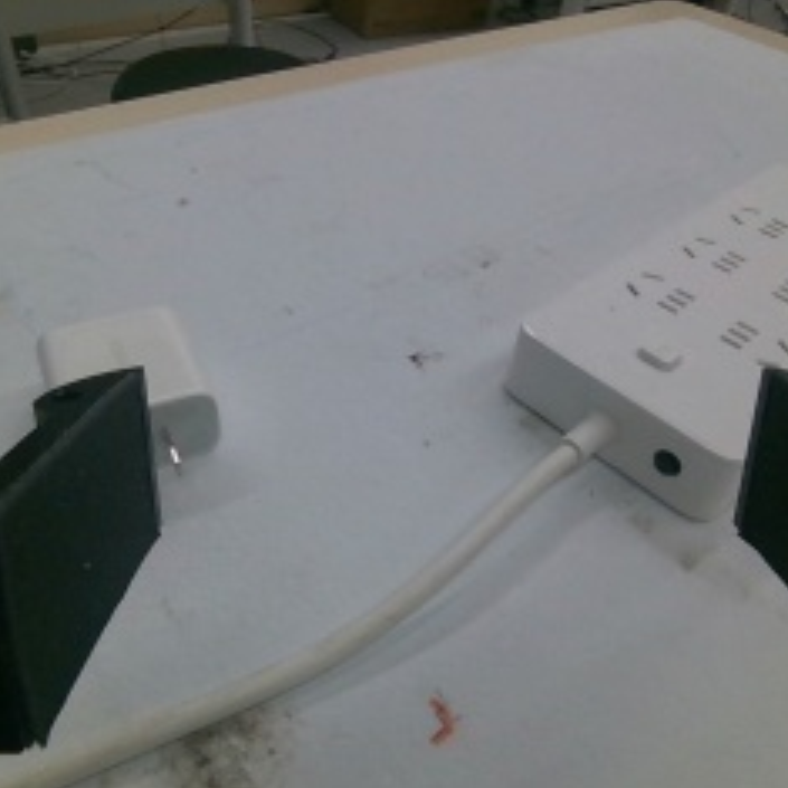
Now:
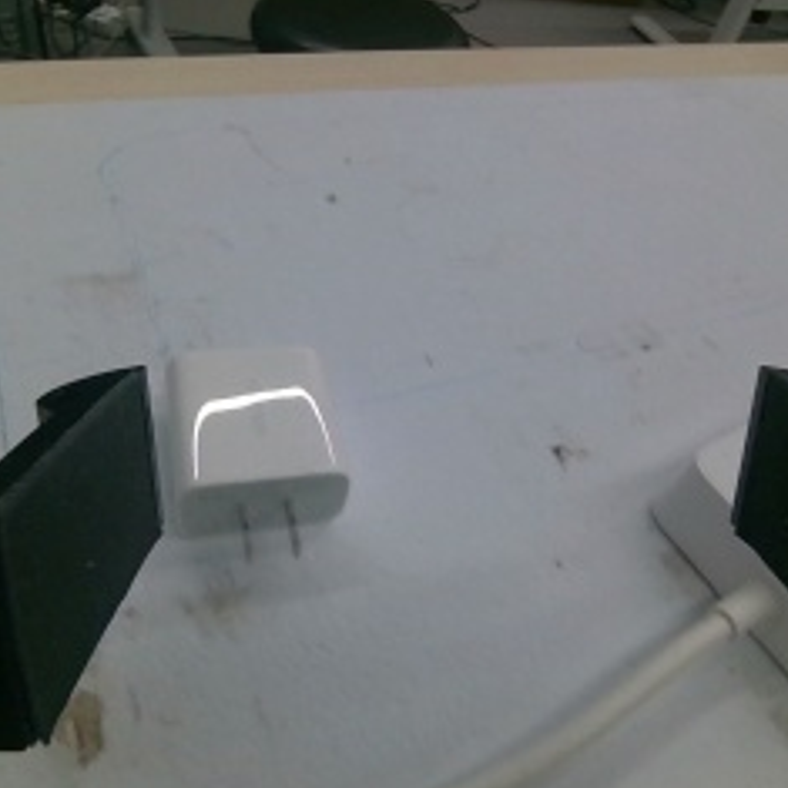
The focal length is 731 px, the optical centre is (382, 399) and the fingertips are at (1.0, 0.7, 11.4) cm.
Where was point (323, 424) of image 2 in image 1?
[183, 358]
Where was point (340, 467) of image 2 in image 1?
[204, 390]
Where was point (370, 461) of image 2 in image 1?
[243, 397]
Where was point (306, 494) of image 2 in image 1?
[180, 421]
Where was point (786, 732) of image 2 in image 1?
[645, 530]
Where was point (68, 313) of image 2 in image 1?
out of view
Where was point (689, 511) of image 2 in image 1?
[531, 373]
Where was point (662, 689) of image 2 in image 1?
[522, 511]
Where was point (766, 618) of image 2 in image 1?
[607, 440]
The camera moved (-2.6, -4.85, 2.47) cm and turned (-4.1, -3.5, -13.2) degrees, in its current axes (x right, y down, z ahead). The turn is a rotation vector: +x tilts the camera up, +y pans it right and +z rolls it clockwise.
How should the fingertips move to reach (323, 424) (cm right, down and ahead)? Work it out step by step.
In image 1: (183, 358)
Lens distortion: small
Corrected for the turn = (183, 358) rotated by (4.1, 3.5, 13.2) degrees = (249, 267)
Disparity in y = 267 − 424 = -157 px
Pixels from centre = 267 − 399 = -132 px
Depth = (focal length × move down − pixels from centre × move ahead) ÷ disparity = (731 × (-4.85) − (-132) × 2.47) ÷ (-157) = (-3545.35 − (-326.04)) ÷ (-157) = -3219.31 ÷ (-157) = 20.5 cm
Right of the camera = (x − centre x) × depth ÷ focal length = (323 − 382) × 20.5 ÷ 731 = -1.7 cm
Down from the camera = (y − centre y) × depth ÷ focal length = (424 − 399) × 20.5 ÷ 731 = 0.7 cm
Offset = (right, down, depth) − fingertips = (-1.7, 0.7, 20.5) − (1.0, 0.7, 11.4) = (-2.7, 0.0, 9.1) cm
If I closed now, would that point be between the fingertips? no
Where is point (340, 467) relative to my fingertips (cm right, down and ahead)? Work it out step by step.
In image 1: (204, 390)
Lens distortion: small
Corrected for the turn = (204, 390) rotated by (4.1, 3.5, 13.2) degrees = (262, 303)
Disparity in y = 303 − 467 = -164 px
Pixels from centre = 303 − 399 = -96 px
Depth = (focal length × move down − pixels from centre × move ahead) ÷ disparity = (731 × (-4.85) − (-96) × 2.47) ÷ (-164) = (-3545.35 − (-237.12)) ÷ (-164) = -3308.23 ÷ (-164) = 20.2 cm
Right of the camera = (x − centre x) × depth ÷ focal length = (340 − 382) × 20.2 ÷ 731 = -1.2 cm
Down from the camera = (y − centre y) × depth ÷ focal length = (467 − 399) × 20.2 ÷ 731 = 1.9 cm
Offset = (right, down, depth) − fingertips = (-1.2, 1.9, 20.2) − (1.0, 0.7, 11.4) = (-2.2, 1.2, 8.8) cm
If I closed now, would that point be between the fingertips? no
